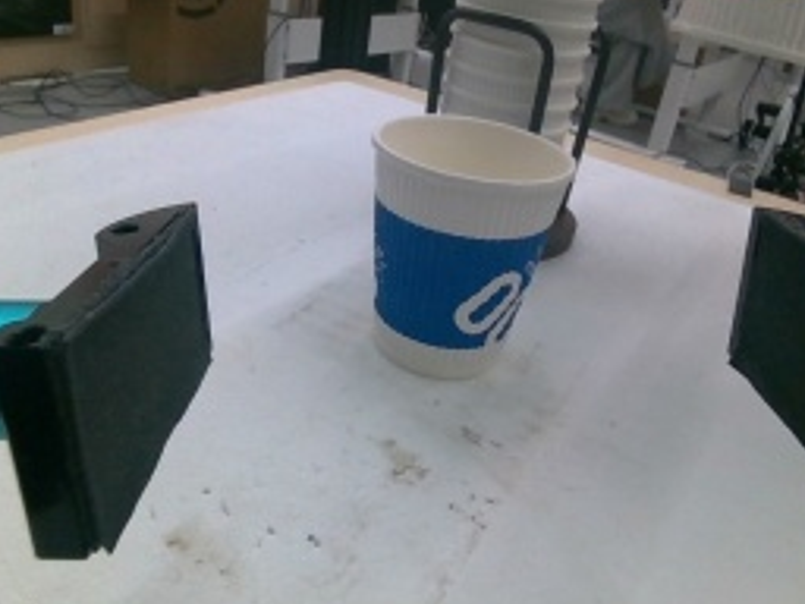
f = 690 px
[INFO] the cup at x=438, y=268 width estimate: 0.06 m
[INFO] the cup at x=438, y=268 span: 0.11 m
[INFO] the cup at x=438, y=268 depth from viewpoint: 0.25 m
